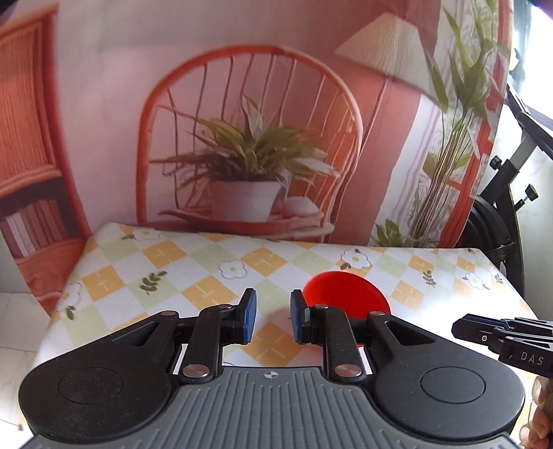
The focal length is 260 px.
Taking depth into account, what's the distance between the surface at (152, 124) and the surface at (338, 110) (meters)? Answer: 0.316
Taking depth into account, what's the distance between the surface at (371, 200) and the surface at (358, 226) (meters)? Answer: 0.076
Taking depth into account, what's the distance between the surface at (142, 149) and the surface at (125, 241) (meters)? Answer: 0.159
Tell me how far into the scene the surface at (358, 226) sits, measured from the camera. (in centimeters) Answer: 62.2
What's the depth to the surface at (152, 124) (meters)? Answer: 0.347
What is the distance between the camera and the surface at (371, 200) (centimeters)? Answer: 58.2
